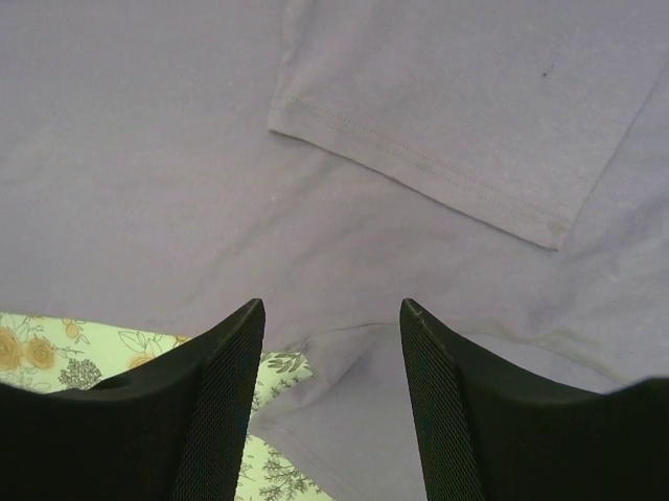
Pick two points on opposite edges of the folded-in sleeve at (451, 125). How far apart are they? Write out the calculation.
Physical size ≈ 20.1 cm
Endpoints: (268, 125), (632, 125)
Size in pixels = 632 - 268 = 364 px
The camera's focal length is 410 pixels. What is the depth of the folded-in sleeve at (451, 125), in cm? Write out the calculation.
Distance from the camera = focal length × physical size / size in pixels = 410 × 20.1 / 364 = 22.6 cm
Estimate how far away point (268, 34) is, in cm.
24.8
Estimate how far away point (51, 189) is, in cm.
30.8
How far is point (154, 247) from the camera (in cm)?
29.3
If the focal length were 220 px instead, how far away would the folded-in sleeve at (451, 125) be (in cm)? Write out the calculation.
Distance from the camera = focal length × physical size / size in pixels = 220 × 20.1 / 364 = 12.1 cm
